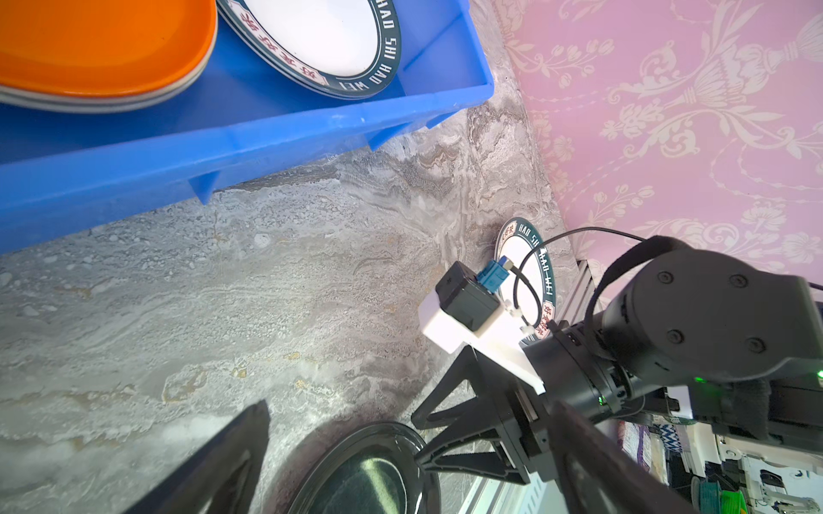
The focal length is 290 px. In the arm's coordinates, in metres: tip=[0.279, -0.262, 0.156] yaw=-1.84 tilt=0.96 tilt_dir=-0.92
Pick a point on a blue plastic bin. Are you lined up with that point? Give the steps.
Blue plastic bin: at (90, 170)
Going straight down, the gripper lands at: (267, 372)
Gap right in the picture ≈ -0.087 m
Gap up in the picture ≈ 0.071 m
Picture right, in the arm's axes = (cos(yaw), sin(yaw)) = (cos(-1.84), sin(-1.84)) = (-0.266, -0.964)
Picture up, in the arm's axes = (-sin(yaw), cos(yaw)) = (0.964, -0.266)
Move = gap right * picture right + gap up * picture up = -0.087 * (-0.266, -0.964) + 0.071 * (0.964, -0.266) = (0.092, 0.065) m
Goal = tip + move = (0.279, -0.262) + (0.092, 0.065) = (0.371, -0.197) m
Distance to move = sqrt(0.092^2 + 0.065^2) = 0.113 m
Lined up (within 0.02 m)? 0.113 >= 0.02, so no
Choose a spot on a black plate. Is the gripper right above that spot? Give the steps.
Black plate: at (367, 477)
Going straight down, the gripper lands at: (267, 372)
Gap right in the picture ≈ 0.084 m
Gap up in the picture ≈ -0.082 m
Picture right, in the arm's axes = (cos(yaw), sin(yaw)) = (cos(-1.84), sin(-1.84)) = (-0.266, -0.964)
Picture up, in the arm's axes = (-sin(yaw), cos(yaw)) = (0.964, -0.266)
Move = gap right * picture right + gap up * picture up = 0.084 * (-0.266, -0.964) + (-0.082) * (0.964, -0.266) = (-0.101, -0.059) m
Goal = tip + move = (0.279, -0.262) + (-0.101, -0.059) = (0.178, -0.321) m
Distance to move = sqrt((-0.101)^2 + (-0.059)^2) = 0.117 m
Lined up (within 0.02 m)? 0.117 >= 0.02, so no
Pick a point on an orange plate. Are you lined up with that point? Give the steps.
Orange plate: at (81, 47)
Going straight down, the gripper lands at: (267, 372)
Gap right in the picture ≈ -0.109 m
Gap up in the picture ≈ 0.148 m
Picture right, in the arm's axes = (cos(yaw), sin(yaw)) = (cos(-1.84), sin(-1.84)) = (-0.266, -0.964)
Picture up, in the arm's axes = (-sin(yaw), cos(yaw)) = (0.964, -0.266)
Move = gap right * picture right + gap up * picture up = -0.109 * (-0.266, -0.964) + 0.148 * (0.964, -0.266) = (0.172, 0.066) m
Goal = tip + move = (0.279, -0.262) + (0.172, 0.066) = (0.451, -0.196) m
Distance to move = sqrt(0.172^2 + 0.066^2) = 0.184 m
Lined up (within 0.02 m)? 0.184 >= 0.02, so no
